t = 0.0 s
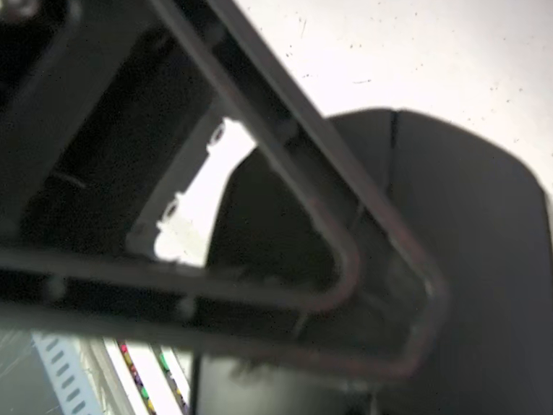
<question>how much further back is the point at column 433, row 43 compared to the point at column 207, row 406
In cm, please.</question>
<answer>I'd say 20.0 cm.</answer>
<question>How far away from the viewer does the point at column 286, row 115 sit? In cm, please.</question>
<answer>I'd estimate 6.9 cm.</answer>
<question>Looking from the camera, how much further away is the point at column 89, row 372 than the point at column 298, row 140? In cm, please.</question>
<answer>Looks like 37.6 cm.</answer>
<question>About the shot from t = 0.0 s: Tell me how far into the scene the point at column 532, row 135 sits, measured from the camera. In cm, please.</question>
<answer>Estimated at 25.0 cm.</answer>
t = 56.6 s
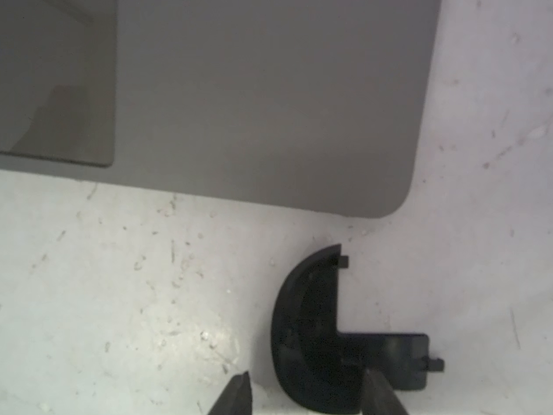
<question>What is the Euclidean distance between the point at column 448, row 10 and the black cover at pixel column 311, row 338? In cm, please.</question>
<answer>Somewhere around 10.3 cm.</answer>
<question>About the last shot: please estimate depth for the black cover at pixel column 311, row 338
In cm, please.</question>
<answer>Around 9.9 cm.</answer>
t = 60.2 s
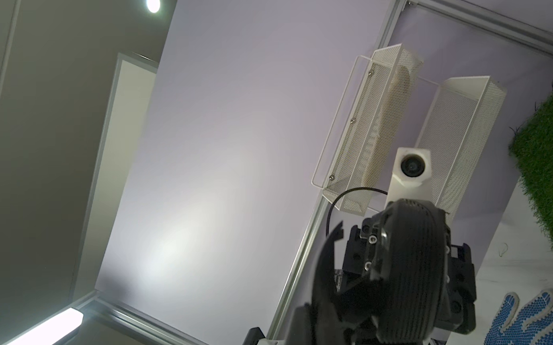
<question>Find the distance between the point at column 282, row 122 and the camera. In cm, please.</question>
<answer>That's 70.6 cm.</answer>
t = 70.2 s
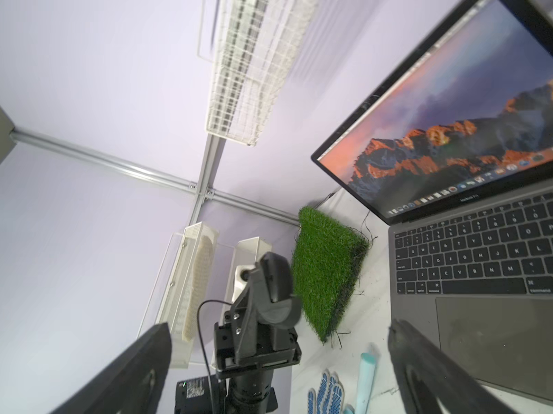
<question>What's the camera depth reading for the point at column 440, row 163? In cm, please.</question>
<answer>Roughly 31.6 cm.</answer>
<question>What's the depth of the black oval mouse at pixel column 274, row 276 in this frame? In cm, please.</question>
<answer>Looks like 20.7 cm.</answer>
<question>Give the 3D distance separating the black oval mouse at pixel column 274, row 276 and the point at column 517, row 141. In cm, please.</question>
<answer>About 29.8 cm.</answer>
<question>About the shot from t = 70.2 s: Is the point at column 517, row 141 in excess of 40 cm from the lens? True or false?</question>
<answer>False.</answer>
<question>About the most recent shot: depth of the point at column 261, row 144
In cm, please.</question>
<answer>Somewhere near 63.0 cm.</answer>
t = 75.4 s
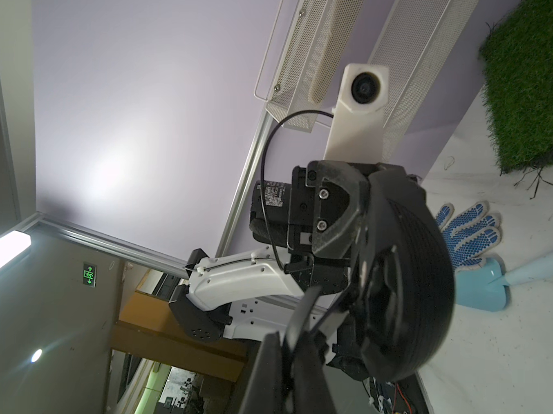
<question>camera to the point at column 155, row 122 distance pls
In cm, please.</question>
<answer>Close to 68.2 cm.</answer>
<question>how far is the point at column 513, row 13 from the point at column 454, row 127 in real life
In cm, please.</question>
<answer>About 22.2 cm.</answer>
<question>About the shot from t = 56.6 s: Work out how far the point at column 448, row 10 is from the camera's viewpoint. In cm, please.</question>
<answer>Approximately 8.4 cm.</answer>
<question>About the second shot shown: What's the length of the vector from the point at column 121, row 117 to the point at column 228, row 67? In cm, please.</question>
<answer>Somewhere around 3.3 cm.</answer>
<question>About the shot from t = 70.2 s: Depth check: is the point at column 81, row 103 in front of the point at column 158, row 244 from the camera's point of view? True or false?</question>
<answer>True.</answer>
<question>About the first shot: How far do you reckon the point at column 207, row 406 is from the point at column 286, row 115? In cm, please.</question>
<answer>It comes to 4.2 cm.</answer>
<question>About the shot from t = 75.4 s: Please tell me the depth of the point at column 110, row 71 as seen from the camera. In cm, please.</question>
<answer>63.2 cm from the camera.</answer>
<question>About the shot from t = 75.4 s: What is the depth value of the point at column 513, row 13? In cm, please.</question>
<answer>The depth is 48.3 cm.</answer>
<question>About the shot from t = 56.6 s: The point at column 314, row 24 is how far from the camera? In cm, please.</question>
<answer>I'd estimate 8.1 cm.</answer>
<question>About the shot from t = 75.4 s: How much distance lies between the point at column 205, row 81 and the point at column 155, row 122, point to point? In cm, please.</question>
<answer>I get 16.5 cm.</answer>
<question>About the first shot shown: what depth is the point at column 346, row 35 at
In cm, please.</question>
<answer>About 30.6 cm from the camera.</answer>
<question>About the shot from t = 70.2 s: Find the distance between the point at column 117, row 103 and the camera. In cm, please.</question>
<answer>It's 56.5 cm away.</answer>
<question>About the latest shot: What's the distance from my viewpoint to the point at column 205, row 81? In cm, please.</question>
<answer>The point at column 205, row 81 sits about 62.4 cm away.</answer>
